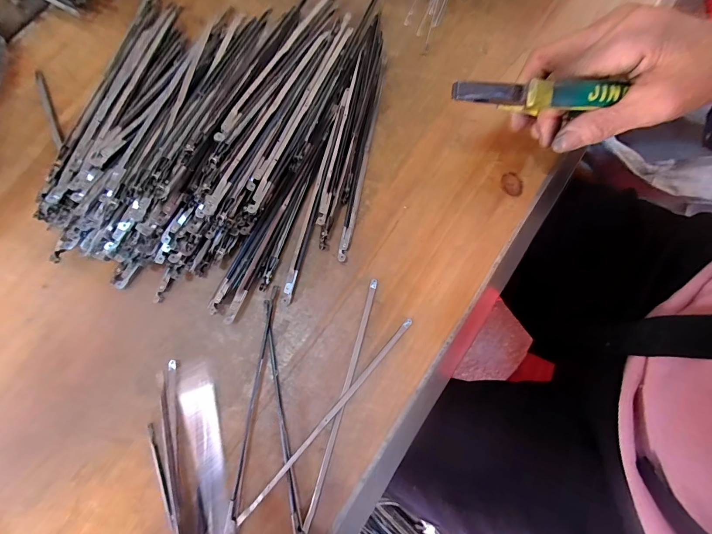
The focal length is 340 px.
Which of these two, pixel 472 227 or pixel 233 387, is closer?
pixel 233 387

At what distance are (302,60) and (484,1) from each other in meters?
0.184

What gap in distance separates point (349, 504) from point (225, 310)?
0.164 m

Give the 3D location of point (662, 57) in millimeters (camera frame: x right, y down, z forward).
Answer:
(179, -122, 197)

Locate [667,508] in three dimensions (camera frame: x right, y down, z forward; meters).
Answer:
(0.225, 0.175, 0.244)

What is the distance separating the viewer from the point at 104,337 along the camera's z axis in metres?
0.256

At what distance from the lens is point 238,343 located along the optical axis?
0.254 meters

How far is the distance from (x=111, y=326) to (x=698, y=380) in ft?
1.434

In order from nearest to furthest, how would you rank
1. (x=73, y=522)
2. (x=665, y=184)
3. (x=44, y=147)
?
(x=73, y=522), (x=44, y=147), (x=665, y=184)

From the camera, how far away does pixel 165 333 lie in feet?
0.839

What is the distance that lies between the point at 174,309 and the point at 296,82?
0.203 meters

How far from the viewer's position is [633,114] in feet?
0.687

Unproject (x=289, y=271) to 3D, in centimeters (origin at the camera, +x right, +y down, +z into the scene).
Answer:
(-5.2, 0.3, 26.5)

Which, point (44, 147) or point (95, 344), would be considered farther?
point (44, 147)

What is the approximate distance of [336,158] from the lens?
0.898 feet

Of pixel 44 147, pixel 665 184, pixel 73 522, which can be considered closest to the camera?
pixel 73 522

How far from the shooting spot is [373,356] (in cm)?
25.1

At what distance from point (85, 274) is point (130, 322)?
0.176ft

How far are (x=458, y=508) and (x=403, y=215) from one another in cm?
26.7

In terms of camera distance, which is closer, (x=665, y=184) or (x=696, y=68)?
(x=696, y=68)

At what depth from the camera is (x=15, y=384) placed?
9.72 inches

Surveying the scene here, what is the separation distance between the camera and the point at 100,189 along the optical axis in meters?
0.241

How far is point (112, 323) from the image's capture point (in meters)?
0.258
